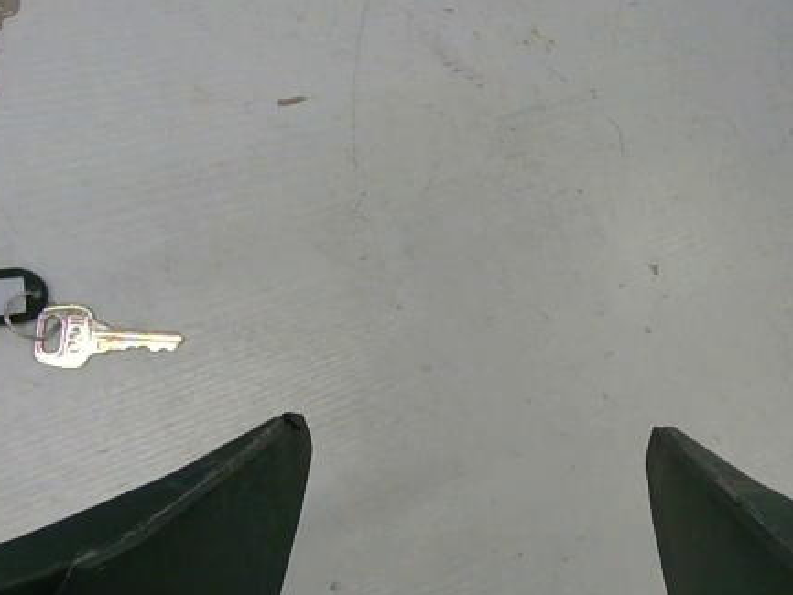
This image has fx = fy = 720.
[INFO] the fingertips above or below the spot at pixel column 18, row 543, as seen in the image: Above
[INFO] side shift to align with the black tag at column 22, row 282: Left 180 millimetres
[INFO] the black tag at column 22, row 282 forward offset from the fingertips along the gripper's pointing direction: 112 millimetres
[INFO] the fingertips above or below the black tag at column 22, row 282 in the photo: Below
